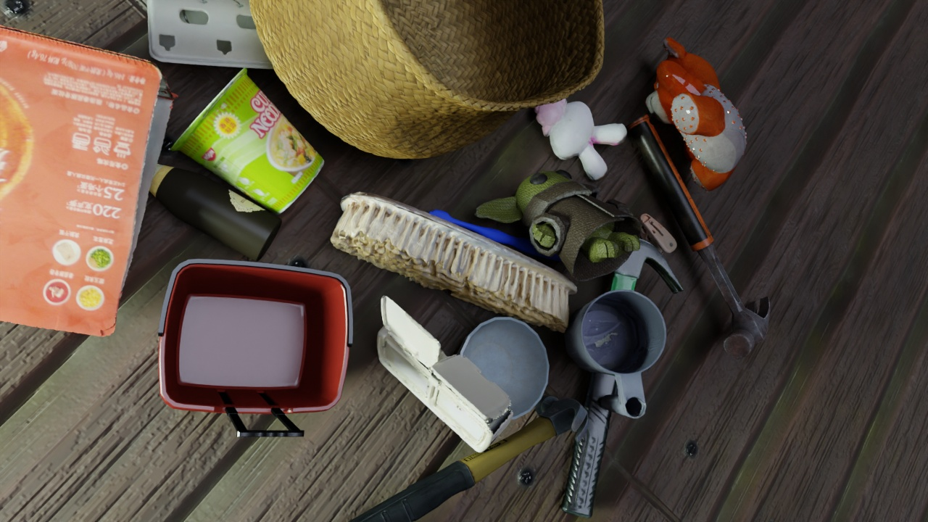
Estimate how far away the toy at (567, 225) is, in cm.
71.4
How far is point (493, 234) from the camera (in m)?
0.74
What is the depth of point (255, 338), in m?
0.47
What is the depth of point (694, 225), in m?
0.82
